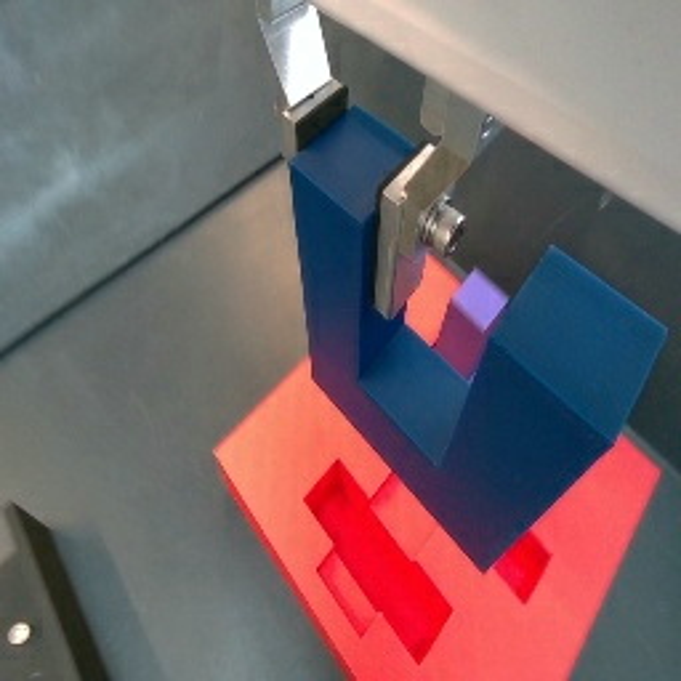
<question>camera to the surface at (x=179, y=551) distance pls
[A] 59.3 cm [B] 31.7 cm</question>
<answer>[B]</answer>
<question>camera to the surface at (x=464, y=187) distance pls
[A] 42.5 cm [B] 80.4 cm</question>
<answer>[A]</answer>
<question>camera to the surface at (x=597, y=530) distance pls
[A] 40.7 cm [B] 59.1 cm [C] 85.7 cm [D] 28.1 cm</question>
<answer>[D]</answer>
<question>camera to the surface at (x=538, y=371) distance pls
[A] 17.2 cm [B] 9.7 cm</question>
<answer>[B]</answer>
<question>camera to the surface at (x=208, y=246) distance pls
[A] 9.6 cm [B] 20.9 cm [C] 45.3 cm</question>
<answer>[C]</answer>
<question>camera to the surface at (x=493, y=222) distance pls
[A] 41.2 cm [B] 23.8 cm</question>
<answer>[A]</answer>
